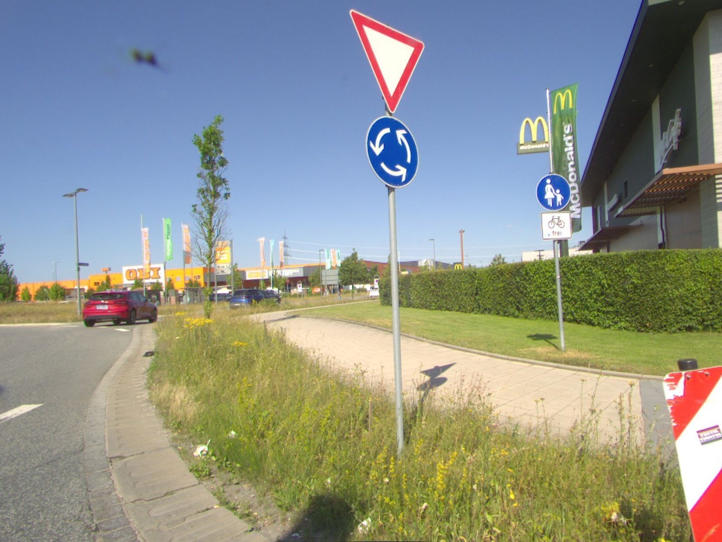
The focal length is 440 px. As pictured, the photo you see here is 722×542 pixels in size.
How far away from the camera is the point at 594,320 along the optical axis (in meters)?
10.2

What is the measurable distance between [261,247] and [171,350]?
64.6 m

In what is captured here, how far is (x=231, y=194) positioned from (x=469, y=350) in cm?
935

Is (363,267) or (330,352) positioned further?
(363,267)

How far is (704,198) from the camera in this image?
14064 millimetres

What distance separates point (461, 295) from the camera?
1644cm

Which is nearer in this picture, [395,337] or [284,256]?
[395,337]

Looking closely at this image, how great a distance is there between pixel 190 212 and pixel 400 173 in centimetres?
1098

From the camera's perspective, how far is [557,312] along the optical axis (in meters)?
11.5

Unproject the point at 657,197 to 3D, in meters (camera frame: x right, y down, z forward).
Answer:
(11.37, -2.69, 16.44)

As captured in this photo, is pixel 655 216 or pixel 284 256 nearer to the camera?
pixel 655 216

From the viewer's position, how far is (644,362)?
20.9ft

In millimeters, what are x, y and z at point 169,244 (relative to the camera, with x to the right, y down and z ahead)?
(-20810, -2780, 49672)

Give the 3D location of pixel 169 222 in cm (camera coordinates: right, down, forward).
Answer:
(-2076, -504, 4963)

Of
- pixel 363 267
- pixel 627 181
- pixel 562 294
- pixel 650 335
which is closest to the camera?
pixel 650 335

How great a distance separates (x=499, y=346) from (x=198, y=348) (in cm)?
540

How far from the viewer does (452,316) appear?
48.9 feet

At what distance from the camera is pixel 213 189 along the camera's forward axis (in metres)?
13.7

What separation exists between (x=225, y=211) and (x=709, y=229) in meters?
15.4

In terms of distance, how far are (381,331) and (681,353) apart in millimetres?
6725

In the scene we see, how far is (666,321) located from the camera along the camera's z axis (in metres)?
8.84

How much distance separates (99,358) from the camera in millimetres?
9135

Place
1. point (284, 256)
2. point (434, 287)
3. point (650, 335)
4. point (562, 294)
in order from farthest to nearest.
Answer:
point (284, 256), point (434, 287), point (562, 294), point (650, 335)
